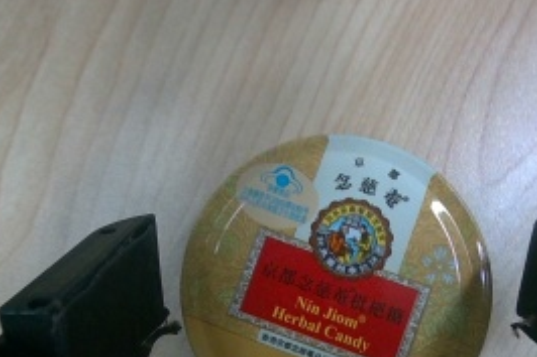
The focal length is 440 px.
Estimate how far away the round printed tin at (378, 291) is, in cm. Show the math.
Actual size ~ 6.9 cm
Edges: (182, 291), (489, 291)
Apparent size = 489 - 182 = 307 px
Distance from the camera = focal length * actual size / apparent size = 440 * 6.9 / 307 = 9.9 cm
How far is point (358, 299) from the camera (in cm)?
9.8
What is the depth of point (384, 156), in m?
0.10
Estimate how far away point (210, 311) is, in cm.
9.9
